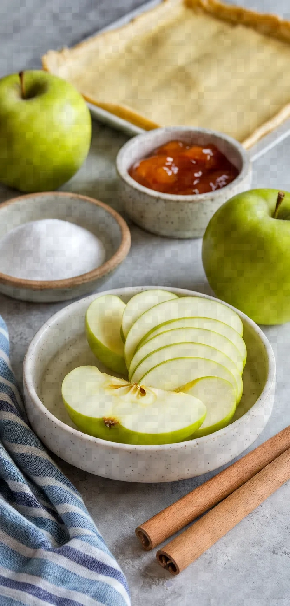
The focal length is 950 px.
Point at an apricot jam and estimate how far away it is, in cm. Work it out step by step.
Position in the image: (184, 169)
Edge pixels: (128, 171), (237, 169)
Size in the image = sqrt((237 - 128)^2 + (171 - 169)^2) = 109 px
Physical size ≈ 8.3 cm
Distance from the camera = focal length * physical size / size in the image = 950 * 8.3 / 109 = 72.3 cm
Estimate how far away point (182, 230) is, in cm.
72.1
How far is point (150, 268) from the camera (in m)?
0.710
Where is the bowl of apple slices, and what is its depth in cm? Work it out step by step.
Position in the image: (148, 383)
Edge pixels: (25, 386), (274, 381)
Size in the image = sqrt((274 - 25)^2 + (386 - 381)^2) = 249 px
Physical size ≈ 14.3 cm
Distance from the camera = focal length * physical size / size in the image = 950 * 14.3 / 249 = 54.6 cm
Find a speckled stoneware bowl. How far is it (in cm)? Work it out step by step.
Position in the image: (136, 459)
Edge pixels: (25, 386), (265, 424)
Size in the image = sqrt((265 - 25)^2 + (424 - 386)^2) = 243 px
Physical size ≈ 13.8 cm
Distance from the camera = focal length * physical size / size in the image = 950 * 13.8 / 243 = 54.0 cm
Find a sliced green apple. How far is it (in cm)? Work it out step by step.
Position in the image: (129, 409)
Edge pixels: (62, 394), (199, 424)
Size in the image = sqrt((199 - 62)^2 + (424 - 394)^2) = 140 px
Physical size ≈ 7.7 cm
Distance from the camera = focal length * physical size / size in the image = 950 * 7.7 / 140 = 52.2 cm
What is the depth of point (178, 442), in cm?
51.3
